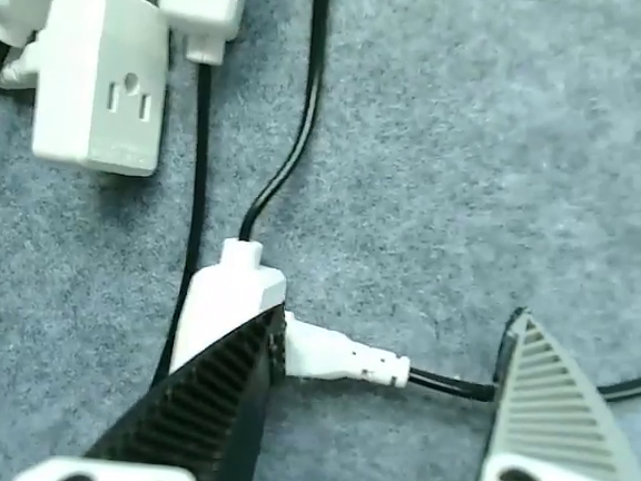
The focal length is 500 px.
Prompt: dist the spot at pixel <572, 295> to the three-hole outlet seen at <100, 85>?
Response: Roughly 13.0cm

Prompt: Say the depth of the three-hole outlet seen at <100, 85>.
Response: Roughly 12.7cm

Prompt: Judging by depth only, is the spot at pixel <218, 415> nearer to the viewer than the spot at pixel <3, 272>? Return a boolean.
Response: True

